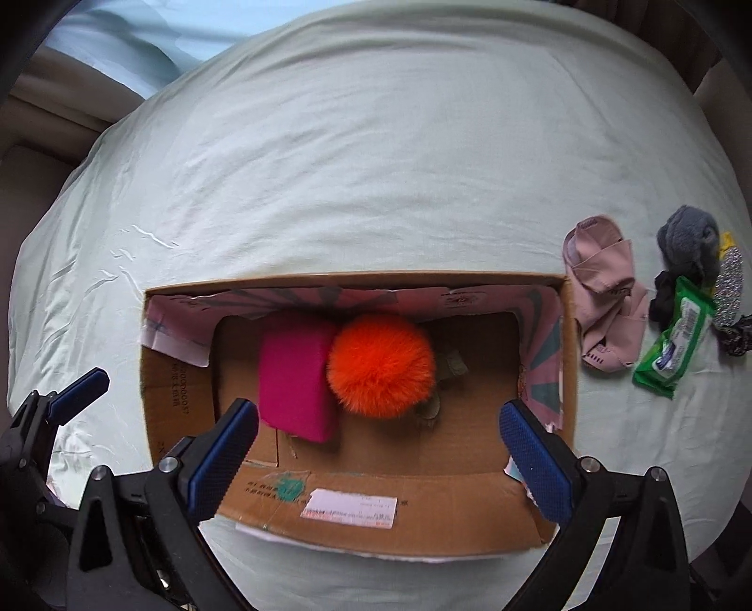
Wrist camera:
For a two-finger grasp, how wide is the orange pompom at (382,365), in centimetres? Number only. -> 7.0
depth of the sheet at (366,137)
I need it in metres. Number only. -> 0.261
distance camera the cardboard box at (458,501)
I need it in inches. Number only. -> 6.8
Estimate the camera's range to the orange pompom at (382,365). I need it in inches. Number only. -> 6.8
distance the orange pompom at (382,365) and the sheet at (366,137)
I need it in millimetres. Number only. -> 238
